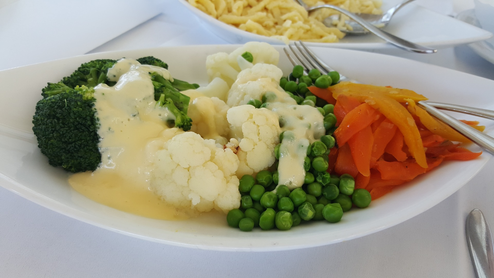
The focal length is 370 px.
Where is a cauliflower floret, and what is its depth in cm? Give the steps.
Pixel: (196, 174)
Edge pixels: (149, 157), (240, 193)
Size in pixels = √((240 − 149)² + (193 − 157)²) = 98 px
Actual size ≈ 6.0 cm
Distance = focal length × actual size ÷ size in pixels = 370 × 6.0 ÷ 98 = 22.7 cm
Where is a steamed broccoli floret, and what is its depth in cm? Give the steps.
Pixel: (68, 129)
Edge pixels: (62, 86), (77, 172)
Size in pixels = √((77 − 62)² + (172 − 86)²) = 87 px
Actual size ≈ 5.3 cm
Distance = focal length × actual size ÷ size in pixels = 370 × 5.3 ÷ 87 = 22.5 cm
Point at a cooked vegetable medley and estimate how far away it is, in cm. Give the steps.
Pixel: (240, 136)
Edge pixels: (33, 122), (478, 153)
Size in pixels = √((478 − 33)² + (153 − 122)²) = 446 px
Actual size ≈ 29.2 cm
Distance = focal length × actual size ÷ size in pixels = 370 × 29.2 ÷ 446 = 24.2 cm
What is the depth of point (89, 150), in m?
0.227
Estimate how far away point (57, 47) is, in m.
0.383
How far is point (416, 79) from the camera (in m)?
0.317
